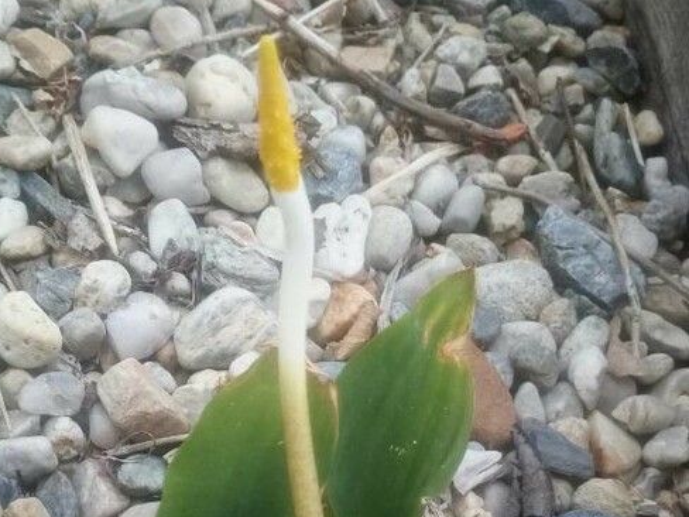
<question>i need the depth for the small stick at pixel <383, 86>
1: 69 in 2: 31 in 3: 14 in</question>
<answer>2</answer>
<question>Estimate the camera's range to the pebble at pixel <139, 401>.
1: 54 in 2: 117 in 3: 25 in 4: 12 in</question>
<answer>3</answer>
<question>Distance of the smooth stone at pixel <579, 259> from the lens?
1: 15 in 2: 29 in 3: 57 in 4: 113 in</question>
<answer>2</answer>
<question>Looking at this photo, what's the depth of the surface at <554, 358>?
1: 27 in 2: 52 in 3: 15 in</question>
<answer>1</answer>
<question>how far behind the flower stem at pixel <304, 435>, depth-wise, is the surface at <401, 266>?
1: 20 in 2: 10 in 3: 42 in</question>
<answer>2</answer>
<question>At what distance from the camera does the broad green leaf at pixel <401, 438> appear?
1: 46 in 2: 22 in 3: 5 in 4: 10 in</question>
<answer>2</answer>
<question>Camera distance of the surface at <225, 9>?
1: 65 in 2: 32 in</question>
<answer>2</answer>
